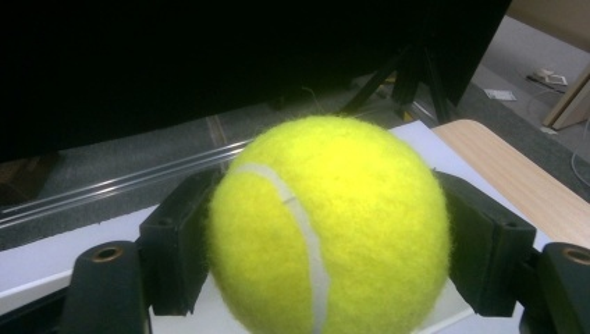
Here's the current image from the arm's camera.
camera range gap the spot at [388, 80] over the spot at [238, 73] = 41.3cm
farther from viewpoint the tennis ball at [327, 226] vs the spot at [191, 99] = the spot at [191, 99]
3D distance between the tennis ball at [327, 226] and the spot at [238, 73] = 116.2cm
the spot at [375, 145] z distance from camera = 7.4cm
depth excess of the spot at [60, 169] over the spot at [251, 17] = 19.4cm
